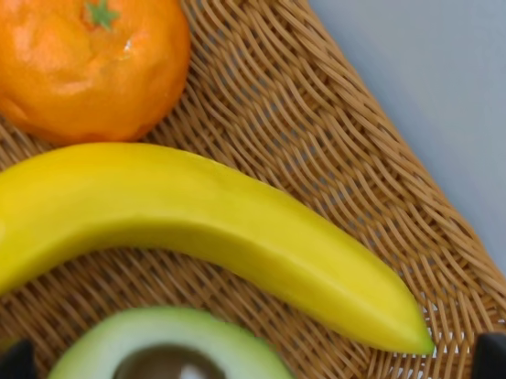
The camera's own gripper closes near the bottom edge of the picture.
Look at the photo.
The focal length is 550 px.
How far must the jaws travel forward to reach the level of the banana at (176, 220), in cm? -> That'd be 6.9 centimetres.
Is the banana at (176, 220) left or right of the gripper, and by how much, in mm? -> I'd say 25 millimetres to the left.
